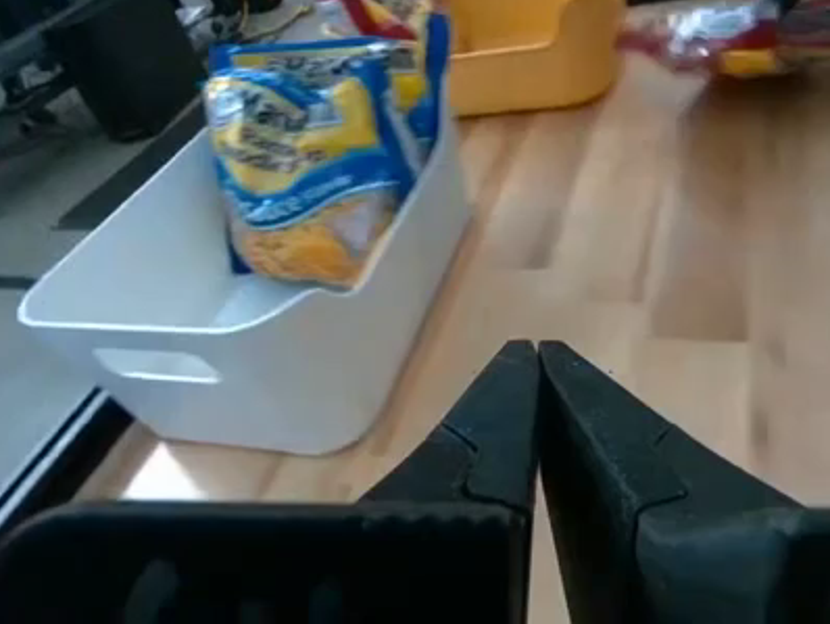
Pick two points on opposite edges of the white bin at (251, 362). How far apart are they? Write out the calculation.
Actual span ≈ 17.6 cm
Opposite edges: (19, 309), (439, 284)
Span in the image = √((439 - 19)² + (309 - 284)²) = 421 px
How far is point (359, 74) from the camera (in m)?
0.298
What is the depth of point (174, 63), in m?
3.286
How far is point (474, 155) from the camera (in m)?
0.437
